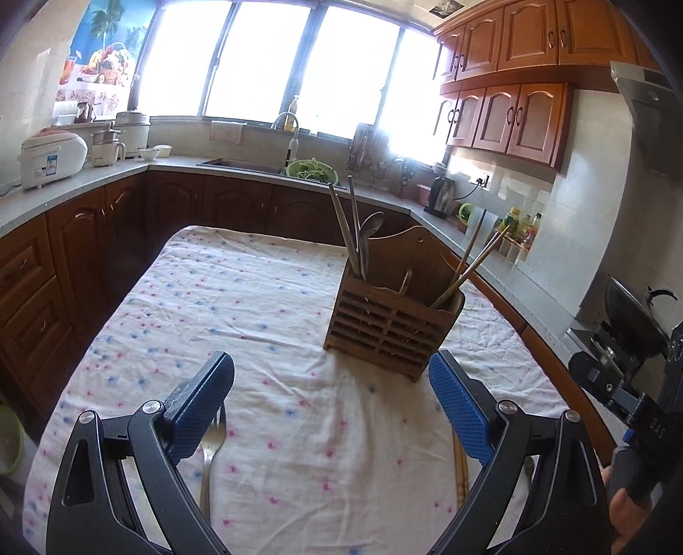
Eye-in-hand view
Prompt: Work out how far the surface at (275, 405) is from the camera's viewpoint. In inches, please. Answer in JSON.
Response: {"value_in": 9.9}

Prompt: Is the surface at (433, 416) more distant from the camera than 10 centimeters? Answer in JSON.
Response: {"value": true}

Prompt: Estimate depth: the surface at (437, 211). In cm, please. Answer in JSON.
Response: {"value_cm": 137.5}

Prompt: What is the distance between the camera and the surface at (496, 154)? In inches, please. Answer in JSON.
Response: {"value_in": 41.7}

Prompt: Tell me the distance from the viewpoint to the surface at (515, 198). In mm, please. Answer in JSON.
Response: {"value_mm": 1160}

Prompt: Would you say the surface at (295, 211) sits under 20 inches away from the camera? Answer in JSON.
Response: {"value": false}

